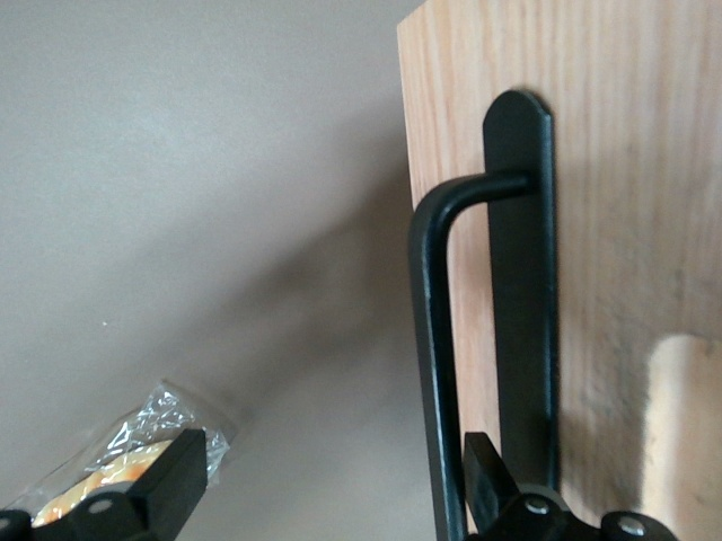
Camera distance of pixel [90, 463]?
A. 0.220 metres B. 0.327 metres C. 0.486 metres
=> B.
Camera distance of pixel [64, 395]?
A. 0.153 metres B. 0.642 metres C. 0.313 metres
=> C.
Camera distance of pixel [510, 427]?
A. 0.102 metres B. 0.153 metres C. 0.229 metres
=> B.
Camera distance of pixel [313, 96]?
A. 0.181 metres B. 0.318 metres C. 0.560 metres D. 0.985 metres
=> B.
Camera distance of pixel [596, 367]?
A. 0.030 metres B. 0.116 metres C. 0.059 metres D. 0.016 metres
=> B.
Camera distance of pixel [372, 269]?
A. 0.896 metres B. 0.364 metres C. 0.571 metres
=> B.
